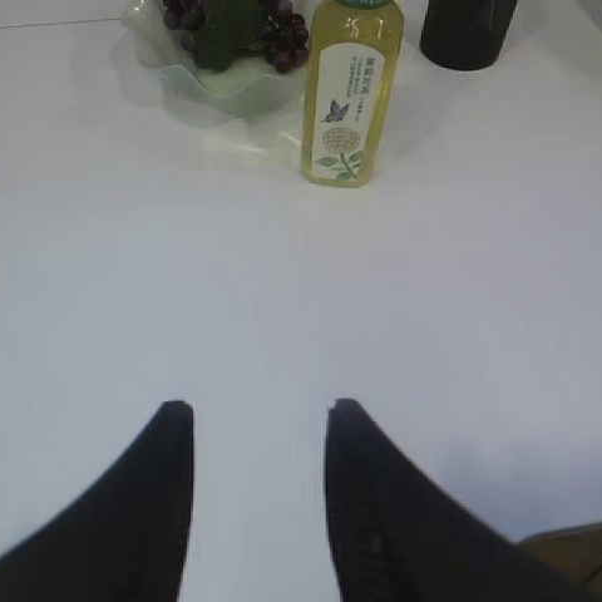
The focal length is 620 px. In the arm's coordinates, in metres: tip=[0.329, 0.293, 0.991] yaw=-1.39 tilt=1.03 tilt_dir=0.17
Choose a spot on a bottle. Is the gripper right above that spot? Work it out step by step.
Bottle: pixel (355, 47)
Going straight down, the gripper lands: below the image
Gap right in the image ≈ 0.068 m
Gap up in the image ≈ 0.325 m
Image right, in the arm's axes = (cos(yaw), sin(yaw)) = (cos(-1.39), sin(-1.39)) = (0.180, -0.984)
Image up, in the arm's axes = (-sin(yaw), cos(yaw)) = (0.984, 0.180)
Move = gap right · image right + gap up · image up = 0.068 · (0.180, -0.984) + 0.325 · (0.984, 0.180) = (0.332, -0.008) m
Goal = tip + move = (0.329, 0.293) + (0.332, -0.008) = (0.661, 0.285) m
Distance to move = √(0.332² + (-0.008)²) = 0.332 m
Lined up (within 0.02 m)? 0.332 ≥ 0.02, so no
